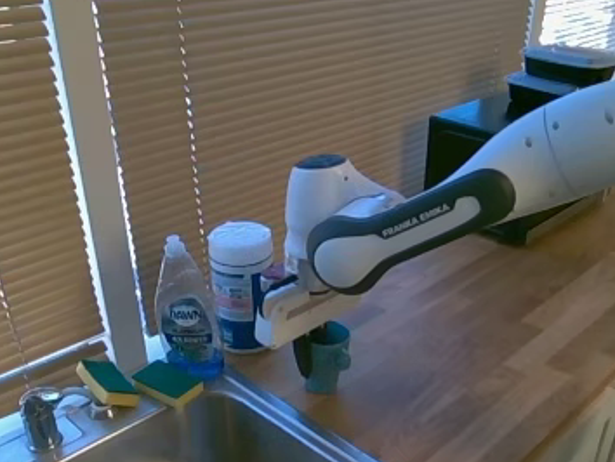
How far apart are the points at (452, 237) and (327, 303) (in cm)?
29.5
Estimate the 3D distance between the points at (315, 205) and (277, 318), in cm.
16.4
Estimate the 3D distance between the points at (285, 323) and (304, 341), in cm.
7.4
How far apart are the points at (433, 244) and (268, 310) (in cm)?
27.1
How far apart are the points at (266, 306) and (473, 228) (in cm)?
31.4
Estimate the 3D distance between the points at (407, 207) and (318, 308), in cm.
27.9
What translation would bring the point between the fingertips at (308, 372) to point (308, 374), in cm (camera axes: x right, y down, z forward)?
0.0, 0.1, -1.9
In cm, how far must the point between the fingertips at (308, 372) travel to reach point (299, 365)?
2.8
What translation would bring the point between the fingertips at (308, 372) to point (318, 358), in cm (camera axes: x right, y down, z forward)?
1.6, -2.3, -1.5
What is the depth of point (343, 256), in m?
0.816
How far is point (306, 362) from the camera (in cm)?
106.1
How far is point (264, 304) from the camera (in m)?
0.947
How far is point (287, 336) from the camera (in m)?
0.987
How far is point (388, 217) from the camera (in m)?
0.789
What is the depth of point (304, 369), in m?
1.070
